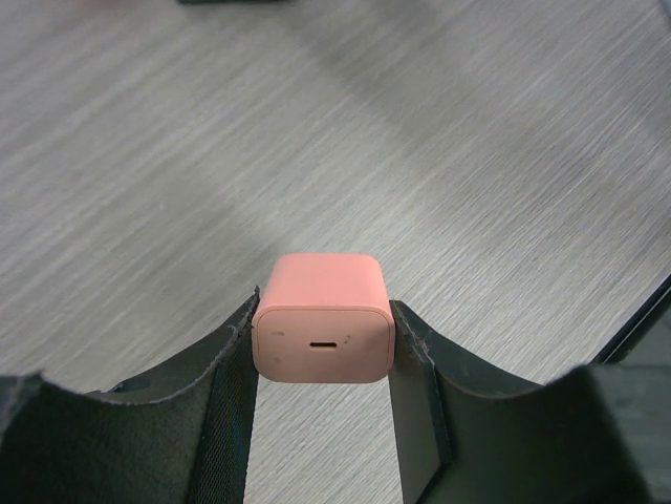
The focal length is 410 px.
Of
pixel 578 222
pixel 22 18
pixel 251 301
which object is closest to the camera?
pixel 251 301

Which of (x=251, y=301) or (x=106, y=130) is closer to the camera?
(x=251, y=301)

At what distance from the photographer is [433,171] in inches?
12.26

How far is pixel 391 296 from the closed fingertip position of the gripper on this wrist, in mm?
157

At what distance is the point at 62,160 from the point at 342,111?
0.619 feet

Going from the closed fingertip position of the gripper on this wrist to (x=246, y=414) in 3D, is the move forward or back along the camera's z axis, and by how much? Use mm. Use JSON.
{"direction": "back", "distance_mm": 38}

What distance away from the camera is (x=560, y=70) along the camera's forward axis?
1.113 feet

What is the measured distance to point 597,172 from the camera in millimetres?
341

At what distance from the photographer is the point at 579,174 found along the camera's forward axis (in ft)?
1.108

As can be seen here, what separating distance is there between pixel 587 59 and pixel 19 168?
1.431 feet

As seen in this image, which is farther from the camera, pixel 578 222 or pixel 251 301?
pixel 578 222

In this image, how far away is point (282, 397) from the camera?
0.280 meters

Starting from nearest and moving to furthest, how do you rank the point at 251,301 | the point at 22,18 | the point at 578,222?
the point at 251,301
the point at 22,18
the point at 578,222

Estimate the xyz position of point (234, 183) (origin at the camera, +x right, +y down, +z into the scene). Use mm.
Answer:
(-70, -49, 281)

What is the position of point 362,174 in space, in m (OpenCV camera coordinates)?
(0.019, -0.058, 0.300)

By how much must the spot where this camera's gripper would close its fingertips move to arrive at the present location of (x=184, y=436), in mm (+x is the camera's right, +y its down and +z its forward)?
(-20, 9, -88)

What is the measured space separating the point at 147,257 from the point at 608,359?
36.4cm

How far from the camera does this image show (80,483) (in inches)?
1.65

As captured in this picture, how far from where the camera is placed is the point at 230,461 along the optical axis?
0.298 ft

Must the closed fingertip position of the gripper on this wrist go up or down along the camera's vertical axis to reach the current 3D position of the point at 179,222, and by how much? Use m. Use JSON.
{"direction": "up", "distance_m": 0.040}

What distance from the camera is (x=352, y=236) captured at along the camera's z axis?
296 mm

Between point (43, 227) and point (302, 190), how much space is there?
0.546 ft

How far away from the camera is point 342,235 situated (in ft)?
0.967

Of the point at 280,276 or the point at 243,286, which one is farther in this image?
the point at 243,286

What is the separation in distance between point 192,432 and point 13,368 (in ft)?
0.840

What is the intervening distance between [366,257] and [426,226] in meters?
0.168

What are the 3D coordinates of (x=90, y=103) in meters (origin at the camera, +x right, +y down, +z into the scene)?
(-0.160, -0.098, 0.266)
